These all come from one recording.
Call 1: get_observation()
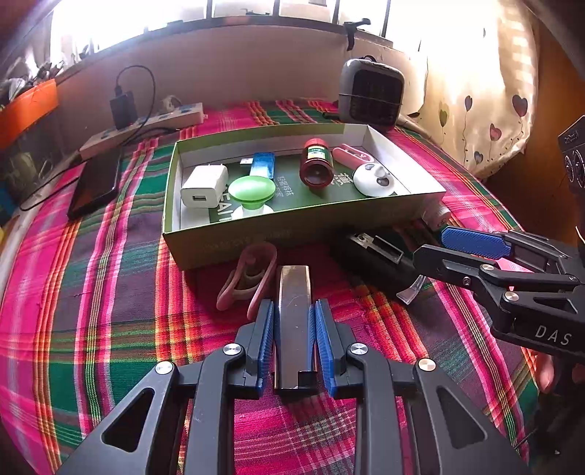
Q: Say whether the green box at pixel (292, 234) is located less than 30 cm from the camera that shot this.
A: Yes
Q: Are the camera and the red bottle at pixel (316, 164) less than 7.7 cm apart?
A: No
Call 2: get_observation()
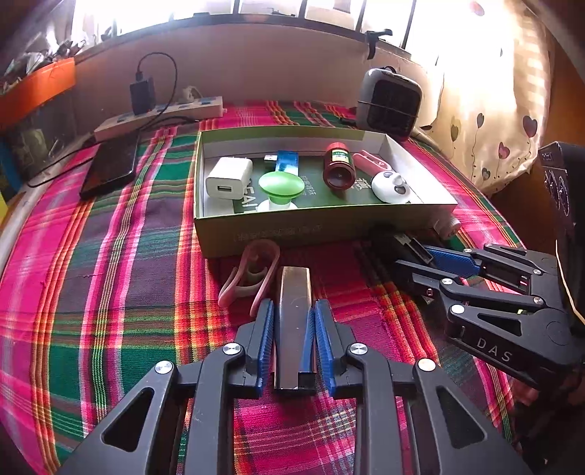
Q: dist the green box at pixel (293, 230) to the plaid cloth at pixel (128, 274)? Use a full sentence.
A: The distance of the green box at pixel (293, 230) from the plaid cloth at pixel (128, 274) is about 12.1 cm.
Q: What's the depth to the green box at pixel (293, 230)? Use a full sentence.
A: The distance between the camera and the green box at pixel (293, 230) comes out to 14.5 cm.
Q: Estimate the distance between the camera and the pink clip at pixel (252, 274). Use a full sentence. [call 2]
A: In camera coordinates, the pink clip at pixel (252, 274) has a depth of 13.0 cm.
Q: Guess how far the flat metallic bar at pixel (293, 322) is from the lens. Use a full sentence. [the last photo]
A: Looking through the camera, the flat metallic bar at pixel (293, 322) is about 11.3 cm away.
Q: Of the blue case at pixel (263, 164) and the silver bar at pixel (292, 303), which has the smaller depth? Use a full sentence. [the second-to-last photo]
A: In the comparison between the blue case at pixel (263, 164) and the silver bar at pixel (292, 303), the closer to the camera is the silver bar.
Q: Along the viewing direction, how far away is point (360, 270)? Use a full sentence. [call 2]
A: The photo places point (360, 270) at a depth of 15.8 cm.
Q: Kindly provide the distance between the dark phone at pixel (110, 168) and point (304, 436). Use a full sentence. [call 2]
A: The dark phone at pixel (110, 168) and point (304, 436) sit about 31.4 cm from each other.
